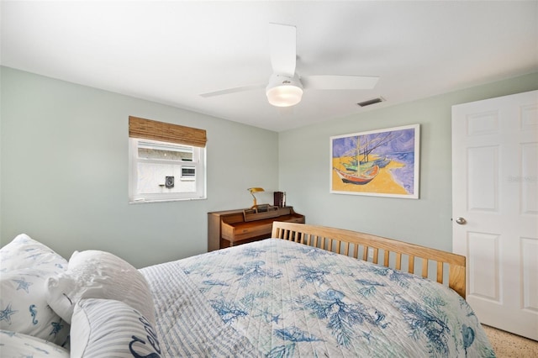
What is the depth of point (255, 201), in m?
3.479
